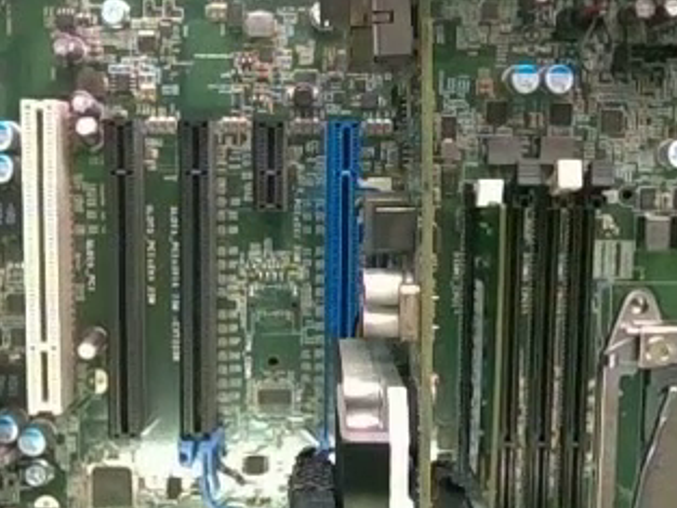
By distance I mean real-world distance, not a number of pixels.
Q: Say how far the point at (143, 377) is from the point at (461, 96).
A: 122 mm.
Q: Say how far the point at (124, 230) is from the point at (535, 107).
A: 123 mm.
Q: Say how far the point at (455, 210) is from the point at (109, 359).
A: 108 mm.
Q: What is the distance between the camera and the point at (124, 230)?
A: 242 mm.
Q: Looking at this photo, what's the depth of the point at (455, 210)?
A: 246 mm.
Q: From the viewpoint of this shot, is the point at (284, 9) under 100 mm away? Reply YES or NO.
A: NO.
Q: What distance separates the point at (109, 359) from the camera?
A: 244 mm.
